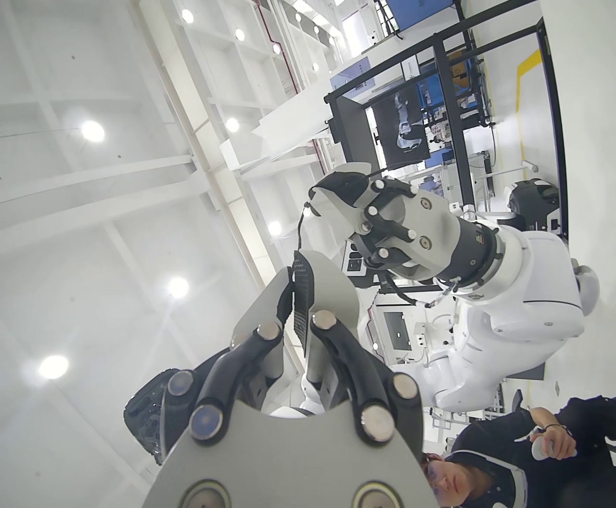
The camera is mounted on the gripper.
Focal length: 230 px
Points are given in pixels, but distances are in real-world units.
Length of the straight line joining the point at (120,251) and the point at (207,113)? 1.94 meters
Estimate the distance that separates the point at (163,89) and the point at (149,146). 0.85 meters
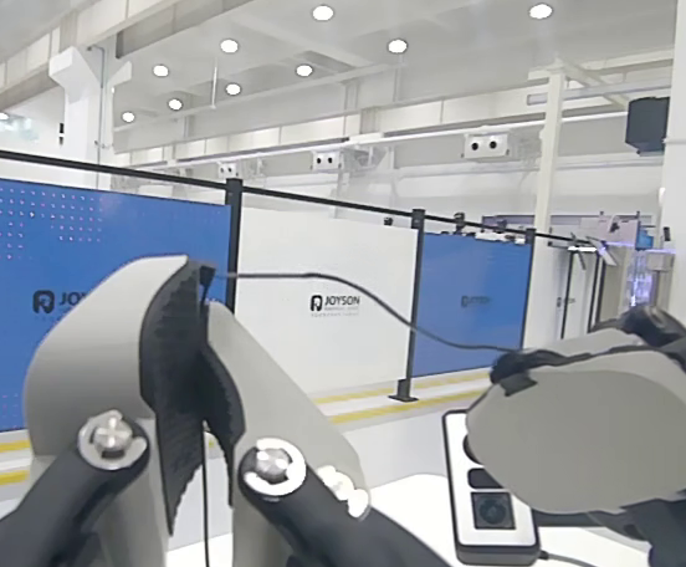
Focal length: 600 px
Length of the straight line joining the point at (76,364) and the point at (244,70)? 7.71 meters
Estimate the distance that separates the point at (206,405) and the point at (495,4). 7.05 meters
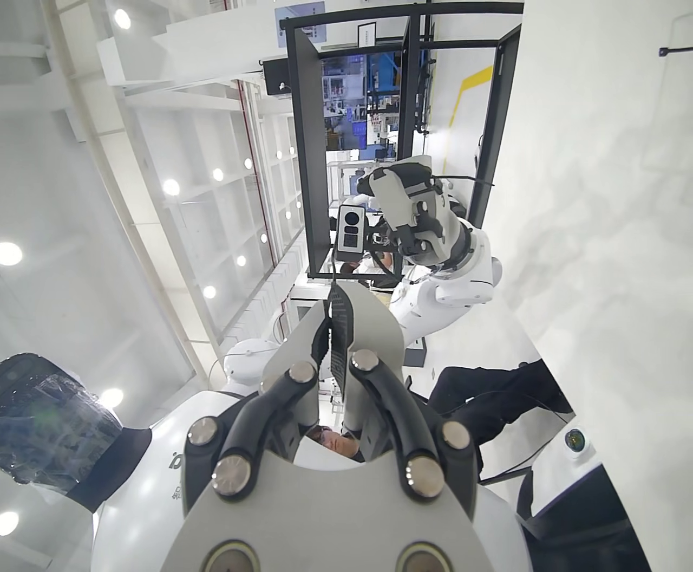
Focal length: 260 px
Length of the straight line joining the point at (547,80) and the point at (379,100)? 3.77 meters
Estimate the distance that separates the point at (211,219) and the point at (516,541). 3.96 meters
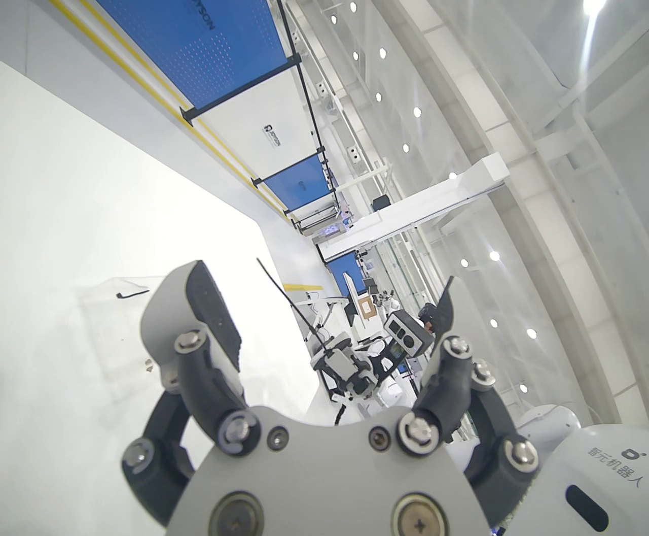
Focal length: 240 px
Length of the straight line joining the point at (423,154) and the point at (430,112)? 1.00 meters
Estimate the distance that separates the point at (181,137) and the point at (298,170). 1.68 meters
